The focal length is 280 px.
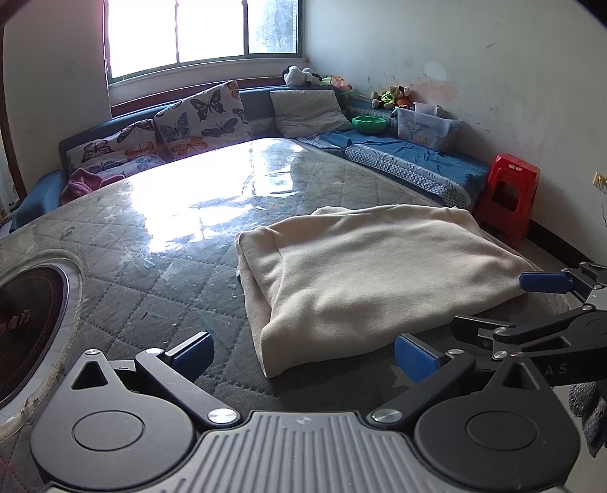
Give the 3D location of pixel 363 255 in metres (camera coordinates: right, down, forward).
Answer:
(0.052, -0.010, 0.250)

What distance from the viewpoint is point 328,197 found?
1.297 ft

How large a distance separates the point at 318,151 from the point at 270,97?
1.71 m

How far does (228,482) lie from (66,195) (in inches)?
65.66

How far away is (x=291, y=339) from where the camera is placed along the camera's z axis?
16.9 centimetres

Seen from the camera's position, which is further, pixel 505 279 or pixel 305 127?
pixel 305 127

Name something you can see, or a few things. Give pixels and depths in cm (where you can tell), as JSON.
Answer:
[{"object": "round dark inset", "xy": [27, 322]}, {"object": "cream garment", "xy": [372, 273], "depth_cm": 23.0}, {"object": "quilted grey table", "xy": [159, 266], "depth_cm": 27.1}]

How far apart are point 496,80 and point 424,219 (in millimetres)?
1939

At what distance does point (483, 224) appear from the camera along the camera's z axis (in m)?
1.56

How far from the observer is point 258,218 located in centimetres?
34.6

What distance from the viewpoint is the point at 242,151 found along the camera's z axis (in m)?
0.57

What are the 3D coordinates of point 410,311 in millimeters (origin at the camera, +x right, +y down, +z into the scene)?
(77, 32, 194)

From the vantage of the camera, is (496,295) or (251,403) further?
(496,295)

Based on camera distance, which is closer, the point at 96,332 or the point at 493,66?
the point at 96,332

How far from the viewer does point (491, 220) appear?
149.5cm

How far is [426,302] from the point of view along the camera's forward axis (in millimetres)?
201

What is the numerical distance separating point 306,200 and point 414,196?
16.0 centimetres

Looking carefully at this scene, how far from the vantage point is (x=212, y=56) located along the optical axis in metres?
2.12
